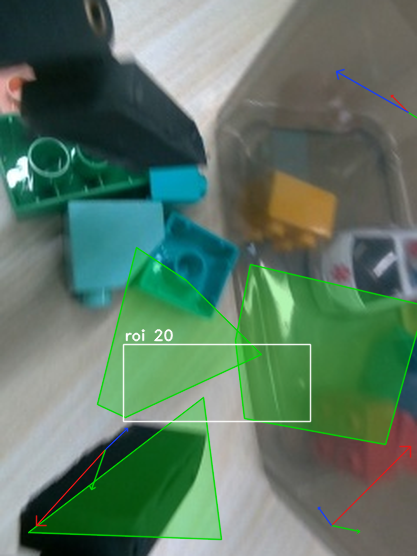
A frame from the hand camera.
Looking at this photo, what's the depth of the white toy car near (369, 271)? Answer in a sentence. The range from the camera to the white toy car near (369, 271) is 0.172 m.
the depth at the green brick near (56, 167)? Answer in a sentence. The camera sees the green brick near (56, 167) at a depth of 0.134 m.
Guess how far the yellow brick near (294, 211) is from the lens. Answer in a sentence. The yellow brick near (294, 211) has a depth from the camera of 0.149 m.
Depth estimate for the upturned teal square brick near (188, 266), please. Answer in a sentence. The z-distance from the camera to the upturned teal square brick near (188, 266) is 0.152 m.
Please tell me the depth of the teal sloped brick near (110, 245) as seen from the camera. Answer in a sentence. The scene depth at the teal sloped brick near (110, 245) is 0.125 m.
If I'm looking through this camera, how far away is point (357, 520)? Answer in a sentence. From the viewpoint of this photo, point (357, 520) is 0.121 m away.
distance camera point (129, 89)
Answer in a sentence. The camera is separated from point (129, 89) by 0.062 m.
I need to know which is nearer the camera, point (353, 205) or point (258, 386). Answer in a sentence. Weighing point (353, 205) against point (258, 386) for camera distance, the nearer is point (258, 386).
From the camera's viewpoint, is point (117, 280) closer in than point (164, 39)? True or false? true
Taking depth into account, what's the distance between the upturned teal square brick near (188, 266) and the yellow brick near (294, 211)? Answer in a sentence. The distance separating the upturned teal square brick near (188, 266) and the yellow brick near (294, 211) is roughly 0.048 m.
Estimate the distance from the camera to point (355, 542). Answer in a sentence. From the lens, point (355, 542) is about 0.125 m away.
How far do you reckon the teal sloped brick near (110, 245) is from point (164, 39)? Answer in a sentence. The estimated distance from point (164, 39) to the teal sloped brick near (110, 245) is 0.112 m.
